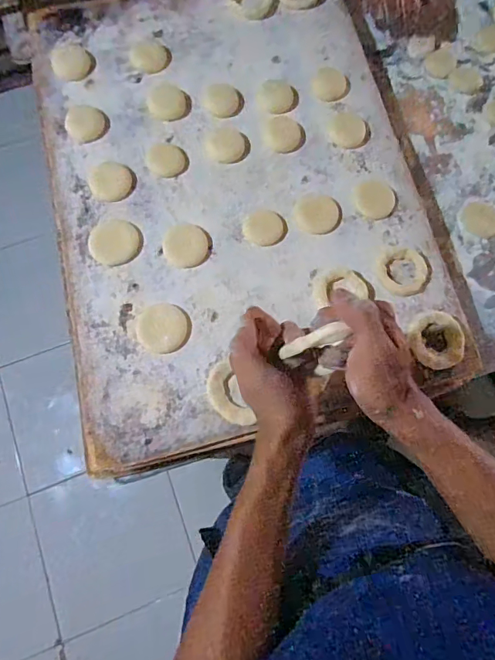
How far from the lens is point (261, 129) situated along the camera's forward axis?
546 millimetres

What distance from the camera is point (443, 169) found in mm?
600

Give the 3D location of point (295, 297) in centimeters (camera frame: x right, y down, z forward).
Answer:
(5.4, -3.6, 49.3)

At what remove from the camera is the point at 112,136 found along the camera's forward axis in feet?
1.78

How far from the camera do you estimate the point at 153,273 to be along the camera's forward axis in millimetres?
501

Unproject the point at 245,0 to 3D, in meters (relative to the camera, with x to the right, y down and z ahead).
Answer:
(-0.003, -0.459, 0.592)

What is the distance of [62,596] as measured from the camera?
1340 millimetres

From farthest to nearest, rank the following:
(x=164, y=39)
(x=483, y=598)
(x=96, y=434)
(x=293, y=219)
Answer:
(x=164, y=39) → (x=293, y=219) → (x=96, y=434) → (x=483, y=598)

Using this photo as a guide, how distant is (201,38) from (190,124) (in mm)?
138

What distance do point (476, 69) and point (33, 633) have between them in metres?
1.82

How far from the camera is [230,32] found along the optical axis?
57.6cm

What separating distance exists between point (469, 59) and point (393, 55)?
0.388ft

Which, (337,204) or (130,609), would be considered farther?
(130,609)

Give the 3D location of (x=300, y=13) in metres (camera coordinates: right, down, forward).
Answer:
(0.073, -0.434, 0.580)

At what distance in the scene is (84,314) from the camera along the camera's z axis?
1.604 feet

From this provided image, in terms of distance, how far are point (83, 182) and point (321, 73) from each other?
337 millimetres

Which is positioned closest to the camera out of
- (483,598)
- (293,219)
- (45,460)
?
(483,598)

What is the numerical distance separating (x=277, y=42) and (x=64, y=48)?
280 millimetres

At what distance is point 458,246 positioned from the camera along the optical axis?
566mm

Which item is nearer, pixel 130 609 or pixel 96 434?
pixel 96 434

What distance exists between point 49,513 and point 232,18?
1355 millimetres

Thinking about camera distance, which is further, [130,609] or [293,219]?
[130,609]

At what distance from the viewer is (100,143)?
54.1 cm
